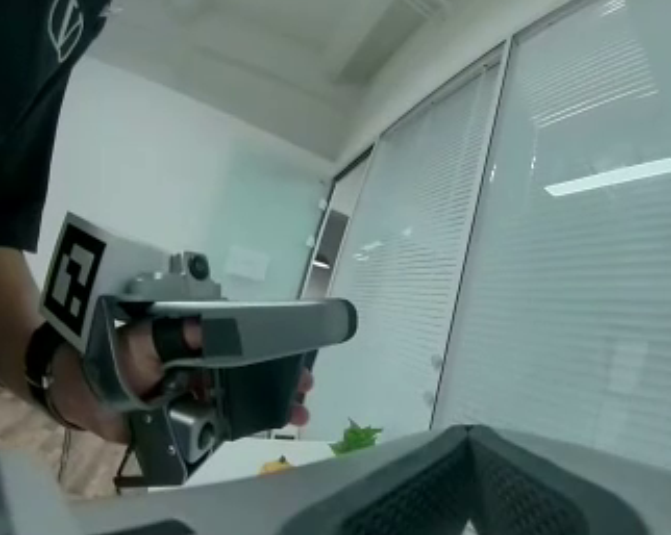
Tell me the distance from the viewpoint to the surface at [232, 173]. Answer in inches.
106 in.
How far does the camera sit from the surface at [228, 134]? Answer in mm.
Roughly 2737 mm from the viewpoint.
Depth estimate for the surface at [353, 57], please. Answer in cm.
The depth is 292 cm.
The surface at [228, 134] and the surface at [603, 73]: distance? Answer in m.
I get 2.77 m.
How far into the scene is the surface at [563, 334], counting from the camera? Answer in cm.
Roughly 48 cm from the viewpoint.
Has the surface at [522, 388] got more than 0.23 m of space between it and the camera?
yes
